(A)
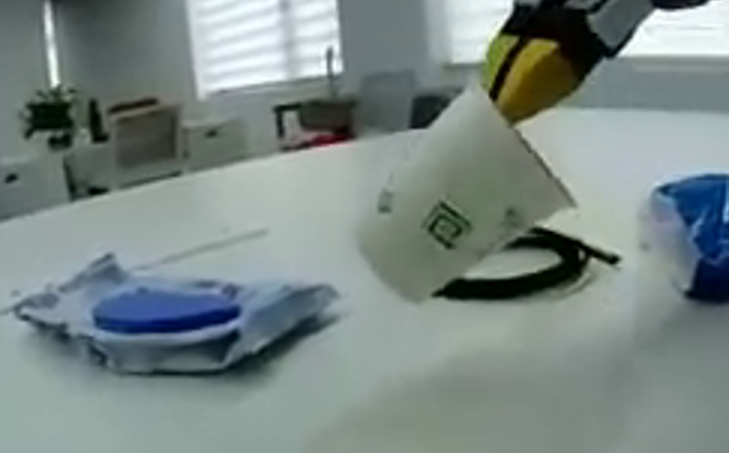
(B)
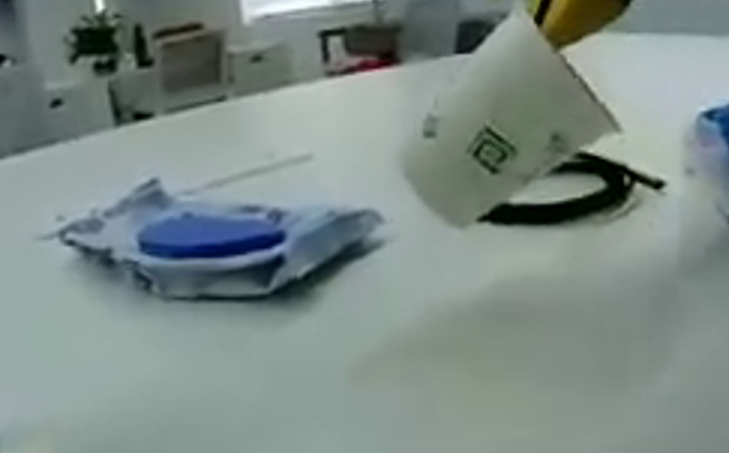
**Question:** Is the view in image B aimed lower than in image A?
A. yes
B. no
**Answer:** A. yes

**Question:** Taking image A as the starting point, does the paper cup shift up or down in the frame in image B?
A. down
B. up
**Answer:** B. up

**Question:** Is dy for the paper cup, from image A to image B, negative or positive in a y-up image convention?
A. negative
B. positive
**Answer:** B. positive

